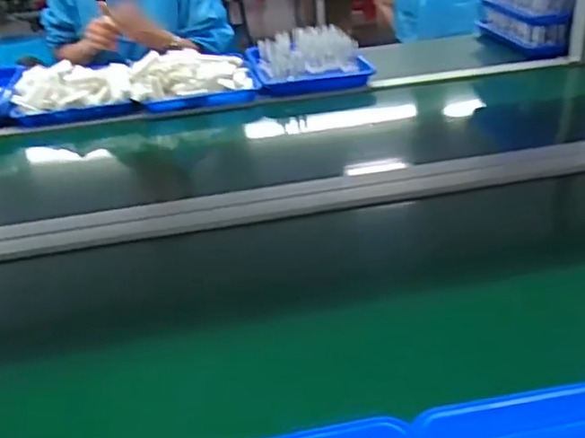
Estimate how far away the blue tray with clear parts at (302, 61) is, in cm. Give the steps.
Edge pixels: (255, 77), (371, 64)
Actual size: about 27.5 cm
Size in the image = sqrt((371 - 255)^2 + (77 - 64)^2) = 117 px
Focal length: about 610 px
Distance = focal length * actual size / size in the image = 610 * 27.5 / 117 = 143.4 cm
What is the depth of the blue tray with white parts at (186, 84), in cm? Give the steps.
Edge pixels: (130, 89), (256, 83)
Actual size: about 27.5 cm
Size in the image = sqrt((256 - 130)^2 + (89 - 83)^2) = 126 px
Distance = focal length * actual size / size in the image = 610 * 27.5 / 126 = 133.1 cm
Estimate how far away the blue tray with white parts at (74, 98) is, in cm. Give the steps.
Edge pixels: (4, 108), (126, 91)
Actual size: about 25.9 cm
Size in the image = sqrt((126 - 4)^2 + (108 - 91)^2) = 123 px
Distance = focal length * actual size / size in the image = 610 * 25.9 / 123 = 128.4 cm
